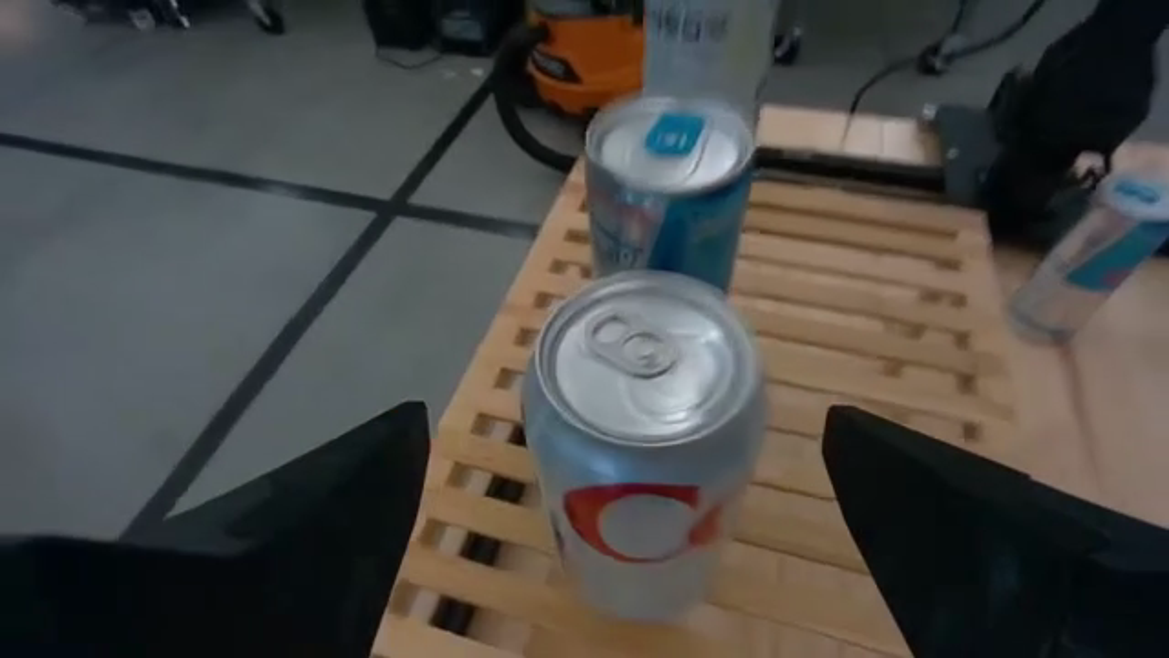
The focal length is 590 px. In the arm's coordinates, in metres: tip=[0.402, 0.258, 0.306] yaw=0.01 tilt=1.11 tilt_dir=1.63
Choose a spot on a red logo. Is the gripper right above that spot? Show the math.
Red logo: at (596, 512)
Where the gripper would land: (649, 528)
Error right in the image: about -0.012 m
Error up in the image: about 0.005 m
Image right, in the arm's axes = (cos(yaw), sin(yaw)) = (cos(0.01), sin(0.01)) = (1.000, 0.010)
Image up, in the arm's axes = (-sin(yaw), cos(yaw)) = (-0.010, 1.000)
Move = error right * image right + error up * image up = -0.012 * (1.000, 0.010) + 0.005 * (-0.010, 1.000) = (-0.012, 0.005) m
New position = tip + move = (0.402, 0.258) + (-0.012, 0.005) = (0.390, 0.263) m
Length of the move = sqrt((-0.012)^2 + 0.005^2) = 0.013 m
Lined up (within 0.02 m)? 0.013 < 0.02, so yes
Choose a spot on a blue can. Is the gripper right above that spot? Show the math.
Blue can: at (671, 183)
Where the gripper would land: (649, 528)
Error right in the image: about 0.013 m
Error up in the image: about 0.085 m
Image right, in the arm's axes = (cos(yaw), sin(yaw)) = (cos(0.01), sin(0.01)) = (1.000, 0.010)
Image up, in the arm's axes = (-sin(yaw), cos(yaw)) = (-0.010, 1.000)
Move = error right * image right + error up * image up = 0.013 * (1.000, 0.010) + 0.085 * (-0.010, 1.000) = (0.012, 0.085) m
New position = tip + move = (0.402, 0.258) + (0.012, 0.085) = (0.414, 0.343) m
Length of the move = sqrt(0.012^2 + 0.085^2) = 0.086 m
Lined up (within 0.02 m)? 0.086 >= 0.02, so no
